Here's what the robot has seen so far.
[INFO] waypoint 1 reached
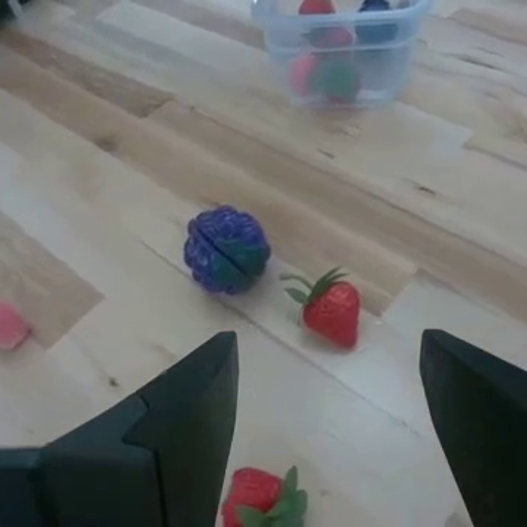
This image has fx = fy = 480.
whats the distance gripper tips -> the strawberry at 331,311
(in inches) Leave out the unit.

5.6

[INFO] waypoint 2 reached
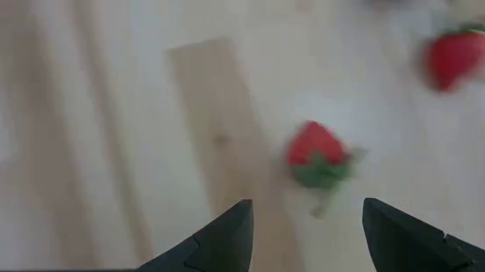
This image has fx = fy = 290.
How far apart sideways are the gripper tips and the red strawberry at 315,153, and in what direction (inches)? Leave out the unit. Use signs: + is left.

-0.2

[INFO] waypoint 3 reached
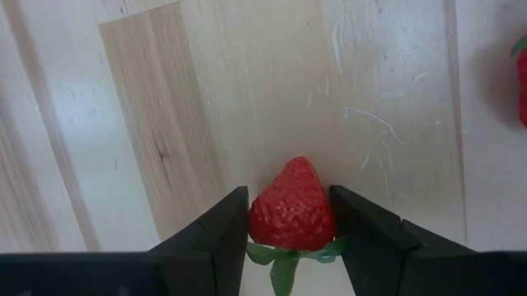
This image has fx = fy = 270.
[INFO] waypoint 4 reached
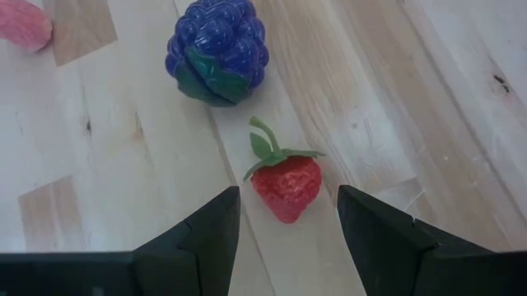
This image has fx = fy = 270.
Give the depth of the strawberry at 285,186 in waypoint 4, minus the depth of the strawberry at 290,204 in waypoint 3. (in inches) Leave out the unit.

1.1

